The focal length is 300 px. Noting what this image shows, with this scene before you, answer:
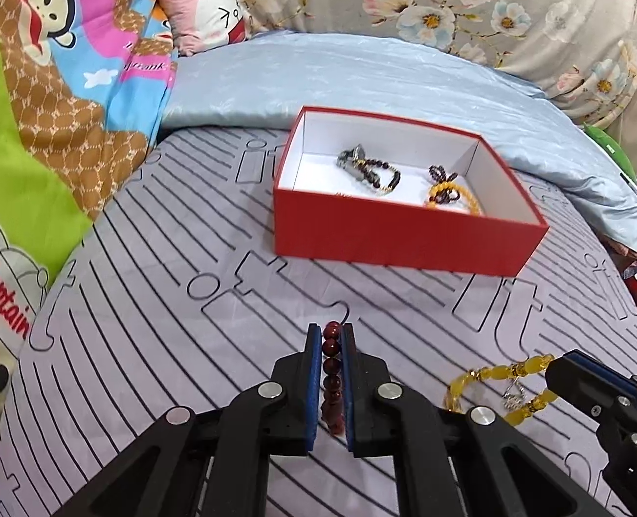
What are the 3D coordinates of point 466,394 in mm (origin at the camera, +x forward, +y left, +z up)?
(173, -100, -94)

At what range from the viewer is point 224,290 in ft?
0.707

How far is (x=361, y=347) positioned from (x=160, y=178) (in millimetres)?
287

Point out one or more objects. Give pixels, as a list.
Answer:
- dark red bead bracelet [333,376]

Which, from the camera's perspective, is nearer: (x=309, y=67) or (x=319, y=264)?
(x=319, y=264)

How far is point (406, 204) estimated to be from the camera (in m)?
0.194

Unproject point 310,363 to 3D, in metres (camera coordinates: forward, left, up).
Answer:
(0.094, 0.003, -0.034)

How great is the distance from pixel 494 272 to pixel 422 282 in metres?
0.075

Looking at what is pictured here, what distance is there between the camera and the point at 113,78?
329 millimetres

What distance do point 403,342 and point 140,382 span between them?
7.15 inches

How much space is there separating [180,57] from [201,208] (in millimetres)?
704

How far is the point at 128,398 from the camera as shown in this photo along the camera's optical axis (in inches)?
5.96

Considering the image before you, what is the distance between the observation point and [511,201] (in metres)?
0.257

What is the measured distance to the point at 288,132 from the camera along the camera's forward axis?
1.292 ft

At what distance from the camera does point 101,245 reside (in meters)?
0.231

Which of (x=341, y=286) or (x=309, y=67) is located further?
(x=309, y=67)

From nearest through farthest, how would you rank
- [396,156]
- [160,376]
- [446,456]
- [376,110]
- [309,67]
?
[446,456], [160,376], [396,156], [376,110], [309,67]

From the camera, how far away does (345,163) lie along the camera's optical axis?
1.095 ft
